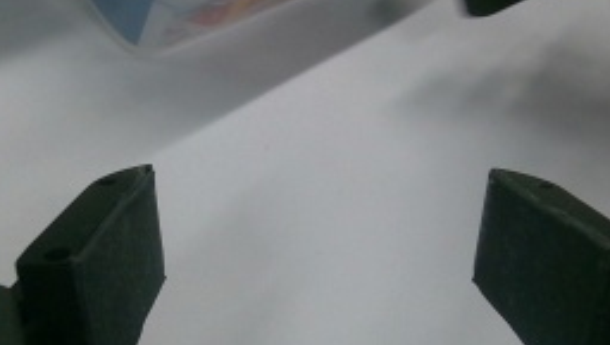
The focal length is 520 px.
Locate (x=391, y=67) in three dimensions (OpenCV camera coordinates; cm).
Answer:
(4.4, -5.3, 27.2)

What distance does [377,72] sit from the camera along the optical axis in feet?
0.87

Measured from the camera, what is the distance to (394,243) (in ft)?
0.68

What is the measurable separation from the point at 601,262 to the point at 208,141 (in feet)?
0.51

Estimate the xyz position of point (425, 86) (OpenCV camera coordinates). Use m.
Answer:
(0.061, -0.043, 0.272)

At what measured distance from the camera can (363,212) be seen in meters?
0.21

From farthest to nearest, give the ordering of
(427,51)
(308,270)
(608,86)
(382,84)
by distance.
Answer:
(608,86)
(427,51)
(382,84)
(308,270)

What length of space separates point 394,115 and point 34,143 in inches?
6.14

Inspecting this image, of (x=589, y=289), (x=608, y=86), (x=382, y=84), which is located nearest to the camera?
(x=589, y=289)

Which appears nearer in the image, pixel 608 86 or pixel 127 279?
pixel 127 279

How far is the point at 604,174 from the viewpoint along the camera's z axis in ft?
0.91

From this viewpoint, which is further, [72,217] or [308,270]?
[308,270]

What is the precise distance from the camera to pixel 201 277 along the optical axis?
6.76 inches

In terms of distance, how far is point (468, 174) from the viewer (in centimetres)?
24.3

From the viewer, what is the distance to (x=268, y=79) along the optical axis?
0.24 metres

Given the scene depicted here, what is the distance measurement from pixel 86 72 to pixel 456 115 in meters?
0.17

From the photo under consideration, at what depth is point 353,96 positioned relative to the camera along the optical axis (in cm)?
25.0

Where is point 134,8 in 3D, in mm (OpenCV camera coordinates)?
(-66, -63, 203)

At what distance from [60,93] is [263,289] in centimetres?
10.8

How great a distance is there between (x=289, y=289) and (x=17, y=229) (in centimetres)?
9.2

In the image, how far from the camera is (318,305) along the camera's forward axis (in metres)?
0.18

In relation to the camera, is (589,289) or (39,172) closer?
(589,289)

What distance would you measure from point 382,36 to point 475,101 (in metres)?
0.06
